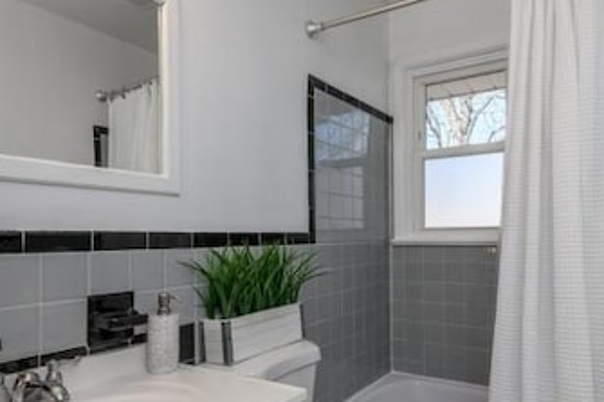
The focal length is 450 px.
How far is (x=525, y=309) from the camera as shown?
4.35 feet

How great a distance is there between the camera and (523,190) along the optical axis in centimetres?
141

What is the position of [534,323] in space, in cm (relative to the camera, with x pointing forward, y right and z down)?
(131, 70, 37)

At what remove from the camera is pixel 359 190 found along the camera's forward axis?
2239mm

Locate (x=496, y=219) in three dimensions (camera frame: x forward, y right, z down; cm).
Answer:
(231, 102, 10)

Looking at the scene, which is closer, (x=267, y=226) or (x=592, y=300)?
(x=592, y=300)

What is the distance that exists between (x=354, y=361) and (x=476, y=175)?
46.2 inches

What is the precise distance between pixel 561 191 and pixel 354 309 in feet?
3.62

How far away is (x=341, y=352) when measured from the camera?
6.56ft

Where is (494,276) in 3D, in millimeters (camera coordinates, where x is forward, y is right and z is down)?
(2192, 965, 384)

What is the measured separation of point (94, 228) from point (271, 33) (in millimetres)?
1009

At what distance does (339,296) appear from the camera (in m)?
2.01

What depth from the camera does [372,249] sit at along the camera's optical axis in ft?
7.63

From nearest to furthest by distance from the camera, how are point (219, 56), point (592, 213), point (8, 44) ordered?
point (8, 44), point (592, 213), point (219, 56)

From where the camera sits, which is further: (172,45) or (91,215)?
(172,45)

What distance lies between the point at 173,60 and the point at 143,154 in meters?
0.30

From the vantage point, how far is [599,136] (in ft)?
4.28

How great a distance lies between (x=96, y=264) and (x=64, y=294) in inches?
4.0

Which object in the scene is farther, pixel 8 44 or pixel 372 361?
pixel 372 361

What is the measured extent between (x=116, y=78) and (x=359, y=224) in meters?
1.32

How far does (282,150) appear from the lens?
1755 mm

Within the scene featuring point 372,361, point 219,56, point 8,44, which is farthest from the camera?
point 372,361

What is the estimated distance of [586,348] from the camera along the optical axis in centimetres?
121
